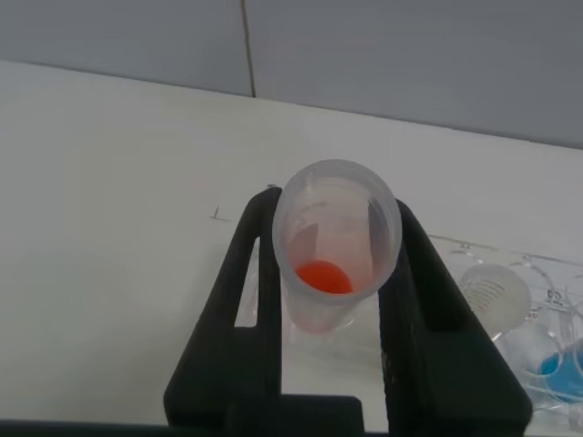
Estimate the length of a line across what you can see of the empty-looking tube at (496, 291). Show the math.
True size ~ 3.2 cm
Edge pixels: (480, 264), (517, 326)
Size in the image = sqrt((517 - 480)**2 + (326 - 264)**2) = 72 px
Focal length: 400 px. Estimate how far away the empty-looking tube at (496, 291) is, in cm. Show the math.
Depth = focal length * true size / size in the image = 400 * 3.2 / 72 = 17.8 cm
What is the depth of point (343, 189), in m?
0.11
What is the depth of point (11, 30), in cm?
41.7
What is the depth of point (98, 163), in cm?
39.2
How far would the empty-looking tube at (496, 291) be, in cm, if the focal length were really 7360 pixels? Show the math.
Depth = focal length * true size / size in the image = 7360 * 3.2 / 72 = 327.1 cm
